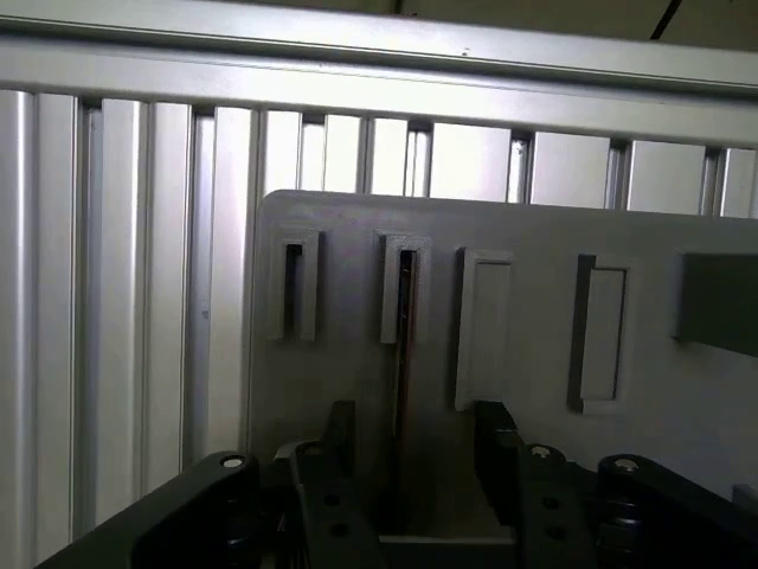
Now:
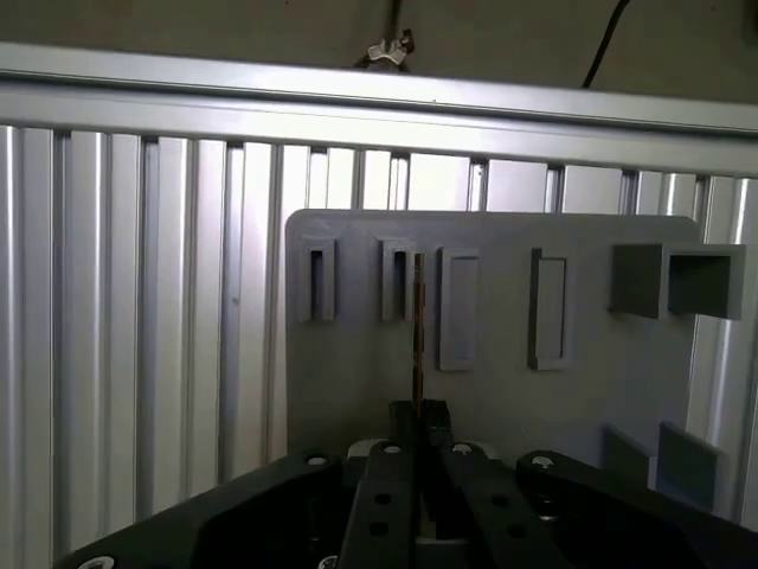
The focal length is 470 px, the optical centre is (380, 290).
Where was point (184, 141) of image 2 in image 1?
[136, 105]
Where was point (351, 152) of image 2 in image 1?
[356, 120]
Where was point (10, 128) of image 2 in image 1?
out of view
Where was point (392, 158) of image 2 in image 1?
[409, 129]
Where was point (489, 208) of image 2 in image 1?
[534, 195]
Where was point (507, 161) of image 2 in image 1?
[558, 135]
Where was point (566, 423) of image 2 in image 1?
hidden
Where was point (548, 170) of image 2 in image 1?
[611, 146]
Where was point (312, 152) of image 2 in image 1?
[304, 120]
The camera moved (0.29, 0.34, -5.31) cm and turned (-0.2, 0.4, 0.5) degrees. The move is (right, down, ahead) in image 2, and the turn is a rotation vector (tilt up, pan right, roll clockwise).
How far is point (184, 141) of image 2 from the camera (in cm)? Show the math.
In image 1: (136, 105)
Lens distortion: small
Corrected for the turn = (136, 105) rotated by (0.2, -0.4, -0.5) degrees = (130, 105)
Parallax in x = 130 - 184 = -54 px
Pixels from centre = 130 - 380 = -250 px
Depth = (focal length × move right - pixels from centre × move ahead) / parallax = (470 × 0.29 - (-250) × (-5.31)) / (-54) = (136.3 - 1327.5) / (-54) = -1191.2 / (-54) = 22.1 cm
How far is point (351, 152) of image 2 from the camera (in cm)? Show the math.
In image 1: (356, 120)
Lens distortion: small
Corrected for the turn = (356, 120) rotated by (0.2, -0.4, -0.5) degrees = (351, 118)
Parallax in y = 118 - 152 = -34 px
Pixels from centre = 118 - 290 = -172 px
Depth = (focal length × move down - pixels from centre × move ahead) / parallax = (470 × 0.34 - (-172) × (-5.31)) / (-34) = (159.8 - 913.32) / (-34) = -753.52 / (-34) = 22.2 cm
